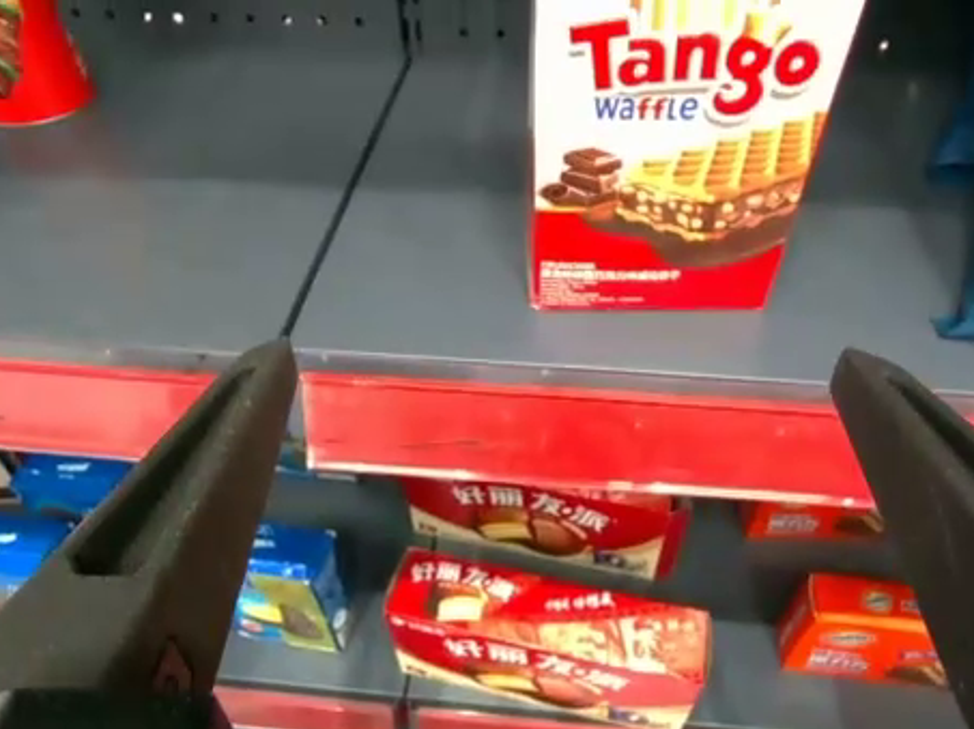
longest extent of the glossy rectangular wafer box near (588, 652) - 23.9 cm
closest between the red can near (3, 41) and the glossy rectangular wafer box near (588, 652) - The red can
